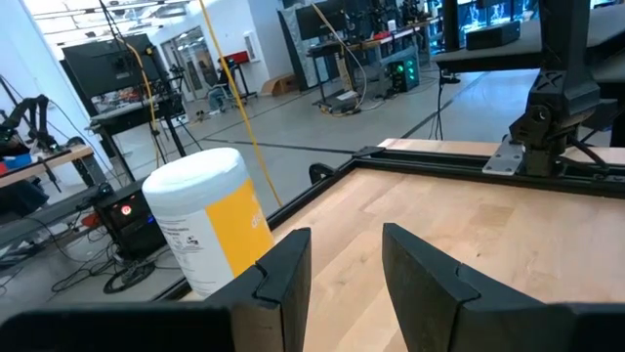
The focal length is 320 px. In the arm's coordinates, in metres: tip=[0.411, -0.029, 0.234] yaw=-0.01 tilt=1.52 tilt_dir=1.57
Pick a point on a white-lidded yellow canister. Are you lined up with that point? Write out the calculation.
White-lidded yellow canister: pixel (208, 233)
Spot straight below the gripper: below the picture
Gap right in the picture: about -0.133 m
Gap up in the picture: about 0.169 m
Picture right, in the arm's axes = (cos(yaw), sin(yaw)) = (cos(-0.01), sin(-0.01)) = (1.000, -0.010)
Picture up, in the arm's axes = (-sin(yaw), cos(yaw)) = (0.010, 1.000)
Move = gap right * picture right + gap up * picture up = -0.133 * (1.000, -0.010) + 0.169 * (0.010, 1.000) = (-0.131, 0.170) m
New position = tip + move = (0.411, -0.029) + (-0.131, 0.170) = (0.280, 0.141) m
Length of the move = sqrt((-0.131)^2 + 0.170^2) = 0.215 m
Lined up (within 0.02 m)? 0.215 >= 0.02, so no
